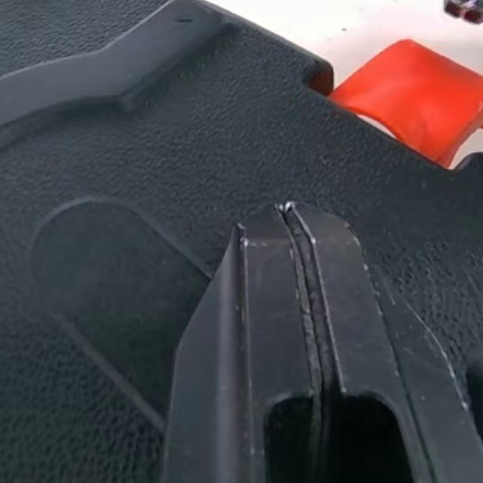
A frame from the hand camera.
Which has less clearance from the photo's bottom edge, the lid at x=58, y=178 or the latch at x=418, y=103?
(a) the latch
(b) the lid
b
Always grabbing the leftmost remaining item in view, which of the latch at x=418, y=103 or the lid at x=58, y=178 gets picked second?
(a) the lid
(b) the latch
b
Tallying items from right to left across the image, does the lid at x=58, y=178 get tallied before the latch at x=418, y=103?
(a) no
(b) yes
a
